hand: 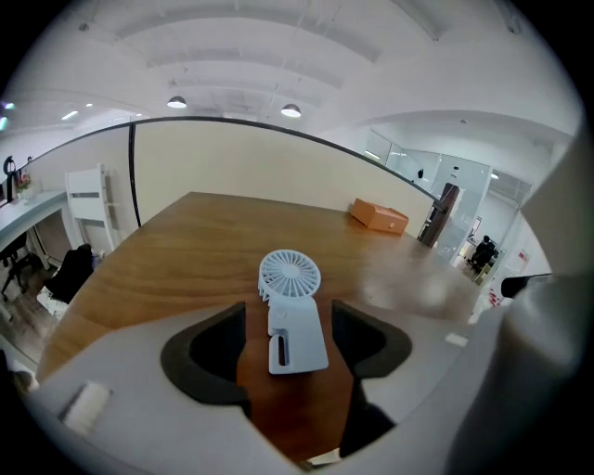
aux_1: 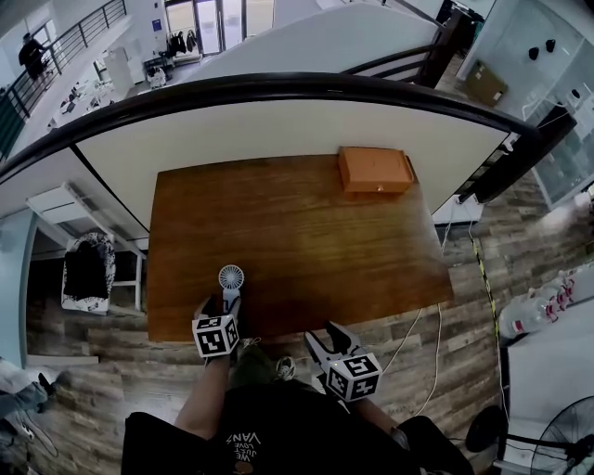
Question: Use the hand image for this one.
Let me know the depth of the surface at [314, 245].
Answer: 296 millimetres.

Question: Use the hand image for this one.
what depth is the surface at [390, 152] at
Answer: 2974 millimetres.

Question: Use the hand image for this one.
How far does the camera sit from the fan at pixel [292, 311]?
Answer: 125 millimetres.

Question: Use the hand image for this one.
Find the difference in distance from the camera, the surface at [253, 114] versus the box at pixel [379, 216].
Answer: 3330 millimetres.

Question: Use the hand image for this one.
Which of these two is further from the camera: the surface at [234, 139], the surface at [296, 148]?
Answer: The surface at [296, 148].

